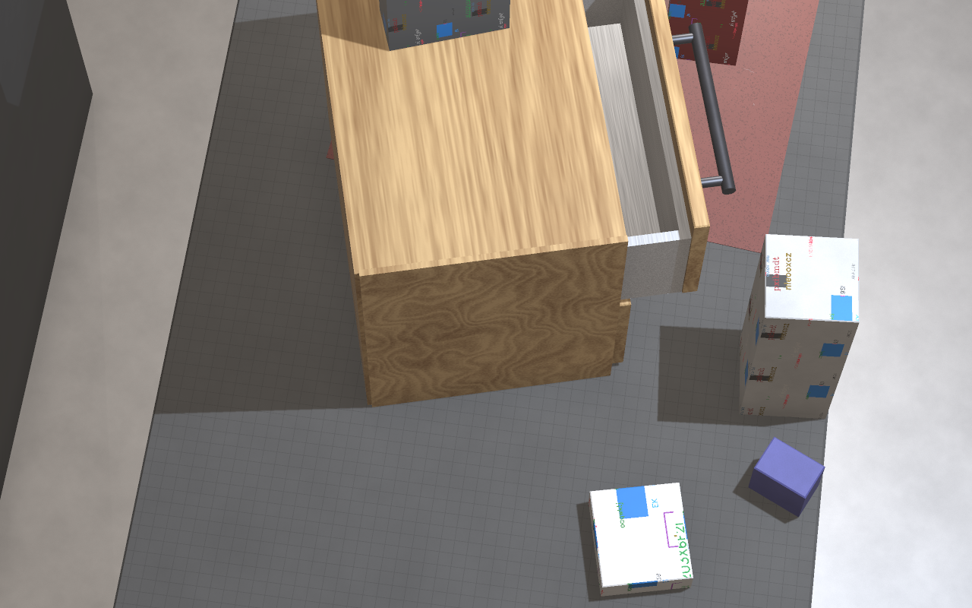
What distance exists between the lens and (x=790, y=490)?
6.608 ft

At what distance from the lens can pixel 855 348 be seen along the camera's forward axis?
2863 millimetres

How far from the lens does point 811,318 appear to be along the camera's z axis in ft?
6.249

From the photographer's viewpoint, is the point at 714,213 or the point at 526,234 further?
the point at 714,213

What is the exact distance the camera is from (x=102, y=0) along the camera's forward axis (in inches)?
119.80

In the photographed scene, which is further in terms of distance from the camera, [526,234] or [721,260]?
[721,260]

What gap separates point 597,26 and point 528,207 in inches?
10.51

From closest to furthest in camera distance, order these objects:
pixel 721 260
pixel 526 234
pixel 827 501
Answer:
pixel 526 234
pixel 721 260
pixel 827 501

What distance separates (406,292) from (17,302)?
0.967 metres

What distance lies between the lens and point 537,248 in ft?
6.104

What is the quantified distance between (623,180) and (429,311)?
209 millimetres

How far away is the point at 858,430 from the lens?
282.2 cm

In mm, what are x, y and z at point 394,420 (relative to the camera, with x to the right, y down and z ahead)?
(-76, 96, 2084)

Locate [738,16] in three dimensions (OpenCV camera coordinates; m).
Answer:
(0.215, -0.244, 2.144)

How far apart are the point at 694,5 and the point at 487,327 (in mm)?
364

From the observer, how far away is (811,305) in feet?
6.264

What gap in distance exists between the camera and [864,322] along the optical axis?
2876 mm

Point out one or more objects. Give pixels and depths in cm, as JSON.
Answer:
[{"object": "box", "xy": [640, 539], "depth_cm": 201.7}]
